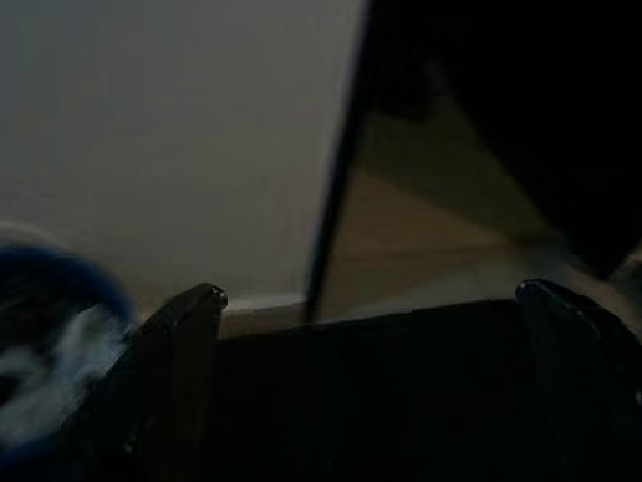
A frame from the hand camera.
- Between the bin at pixel x=9, y=346 and the spot at x=212, y=250, what's the distance? Roughly is fine.
- about 32 cm
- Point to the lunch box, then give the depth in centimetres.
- not found
- How far back from the lens is the spot at x=40, y=339? Roughly is fine.
- about 68 cm
